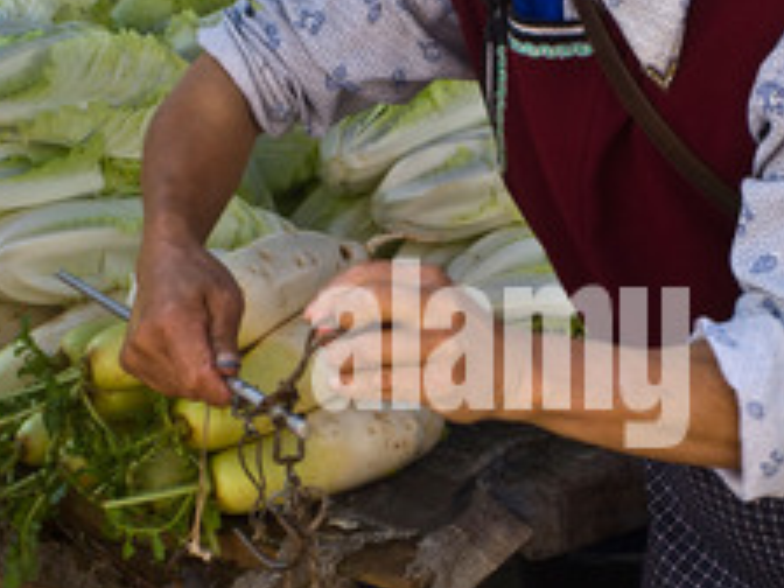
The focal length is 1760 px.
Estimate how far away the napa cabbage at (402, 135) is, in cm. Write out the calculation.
Opposite edges: (320, 176), (478, 86)
Actual size: about 32.0 cm
Size in the image = sqrt((478 - 320)^2 + (176 - 86)^2) = 182 px
Distance = focal length * actual size / size in the image = 1760 * 32.0 / 182 = 309.5 cm
